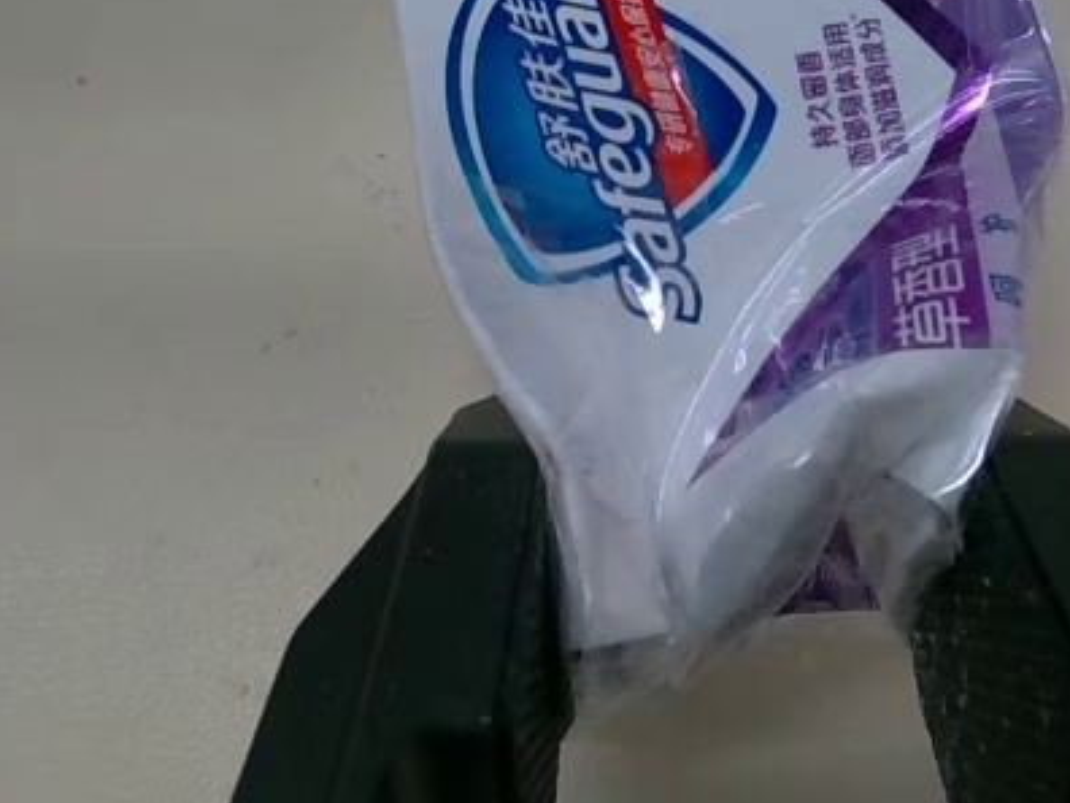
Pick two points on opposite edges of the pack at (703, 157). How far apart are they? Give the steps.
Real span ≈ 5.2 cm
Opposite edges: (422, 195), (1059, 109)
Span in the image = sqrt((1059 - 422)^2 + (195 - 109)^2) = 643 px
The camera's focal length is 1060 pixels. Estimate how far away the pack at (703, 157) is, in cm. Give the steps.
Distance = focal length * real span / span in the image = 1060 * 5.2 / 643 = 8.6 cm
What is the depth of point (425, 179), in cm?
8.5
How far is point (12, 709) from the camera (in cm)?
10.8
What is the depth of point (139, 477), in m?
0.116
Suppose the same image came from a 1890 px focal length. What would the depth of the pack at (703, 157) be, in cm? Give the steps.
Distance = focal length * real span / span in the image = 1890 * 5.2 / 643 = 15.3 cm
